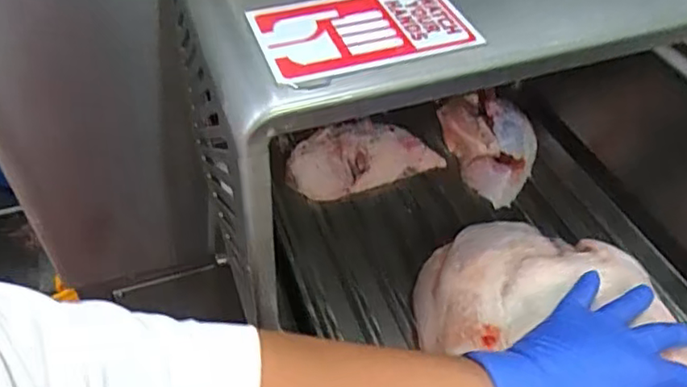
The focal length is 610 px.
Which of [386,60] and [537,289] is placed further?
[537,289]

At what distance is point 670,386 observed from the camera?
1.455 feet

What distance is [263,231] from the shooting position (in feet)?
1.49

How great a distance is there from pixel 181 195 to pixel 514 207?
0.44 metres

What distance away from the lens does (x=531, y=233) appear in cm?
64.2

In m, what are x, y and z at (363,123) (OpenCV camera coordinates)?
(0.027, -0.094, 0.823)

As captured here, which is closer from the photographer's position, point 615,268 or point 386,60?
point 386,60

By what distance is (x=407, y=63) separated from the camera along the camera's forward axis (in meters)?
0.41

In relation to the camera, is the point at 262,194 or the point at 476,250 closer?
the point at 262,194

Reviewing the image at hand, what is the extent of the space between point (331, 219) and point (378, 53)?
421 millimetres

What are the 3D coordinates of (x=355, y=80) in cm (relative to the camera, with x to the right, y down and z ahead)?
(0.8, -7.4, 39.5)

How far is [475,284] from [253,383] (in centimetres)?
26.4

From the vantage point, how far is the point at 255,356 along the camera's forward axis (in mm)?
387

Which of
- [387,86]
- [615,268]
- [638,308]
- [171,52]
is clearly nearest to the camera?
[387,86]

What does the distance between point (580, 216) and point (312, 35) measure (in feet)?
1.59

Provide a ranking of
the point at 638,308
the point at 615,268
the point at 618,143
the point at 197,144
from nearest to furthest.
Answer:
the point at 638,308 → the point at 615,268 → the point at 197,144 → the point at 618,143

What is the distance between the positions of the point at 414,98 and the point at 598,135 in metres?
0.57

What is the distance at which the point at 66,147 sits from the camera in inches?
29.54

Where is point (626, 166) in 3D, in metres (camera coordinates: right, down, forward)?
(0.395, -0.038, 0.849)

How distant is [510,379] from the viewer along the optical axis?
418 millimetres

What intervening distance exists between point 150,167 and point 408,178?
1.103 feet

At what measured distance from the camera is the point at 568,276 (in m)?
0.55

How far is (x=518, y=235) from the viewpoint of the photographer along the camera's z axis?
62.6cm
